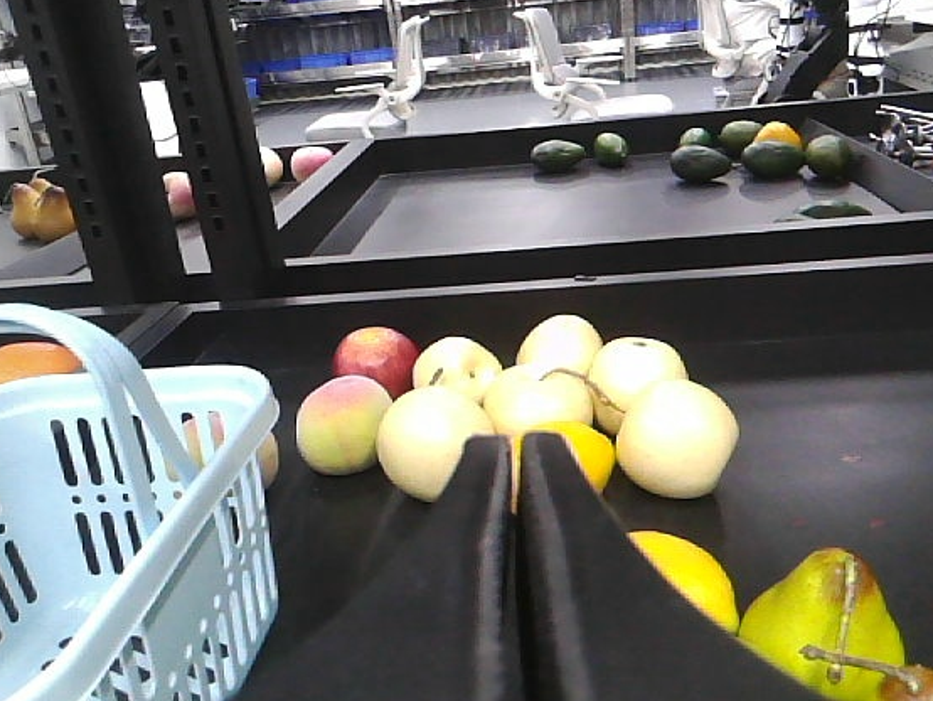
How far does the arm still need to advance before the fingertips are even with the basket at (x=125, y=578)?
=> 162 mm
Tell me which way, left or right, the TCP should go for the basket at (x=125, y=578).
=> left
